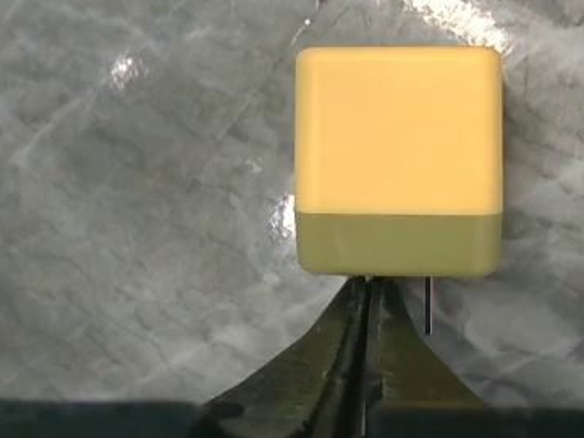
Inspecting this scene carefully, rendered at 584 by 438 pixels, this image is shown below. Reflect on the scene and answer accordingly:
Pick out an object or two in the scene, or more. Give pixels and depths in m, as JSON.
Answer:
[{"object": "yellow plug", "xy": [400, 154], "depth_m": 0.121}]

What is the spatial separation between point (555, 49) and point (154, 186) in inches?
4.12

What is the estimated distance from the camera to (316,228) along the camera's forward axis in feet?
0.416

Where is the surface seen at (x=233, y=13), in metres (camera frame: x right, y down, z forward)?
(-0.014, -0.051, 0.160)

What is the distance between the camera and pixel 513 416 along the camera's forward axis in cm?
3.2

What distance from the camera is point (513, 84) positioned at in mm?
139

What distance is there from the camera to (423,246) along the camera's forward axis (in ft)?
0.400

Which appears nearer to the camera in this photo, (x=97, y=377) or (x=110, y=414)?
(x=110, y=414)

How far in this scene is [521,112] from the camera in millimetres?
139

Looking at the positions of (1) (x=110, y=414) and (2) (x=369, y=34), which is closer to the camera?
(1) (x=110, y=414)

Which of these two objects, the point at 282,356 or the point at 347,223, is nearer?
the point at 282,356

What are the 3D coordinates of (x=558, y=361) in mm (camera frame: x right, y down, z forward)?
(62, 33, 140)

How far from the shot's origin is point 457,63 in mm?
117

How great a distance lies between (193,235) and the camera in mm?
169

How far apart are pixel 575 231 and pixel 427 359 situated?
0.208ft

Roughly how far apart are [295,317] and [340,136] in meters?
0.056

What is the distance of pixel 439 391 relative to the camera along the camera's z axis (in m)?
0.081

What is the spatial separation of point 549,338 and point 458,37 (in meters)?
0.073
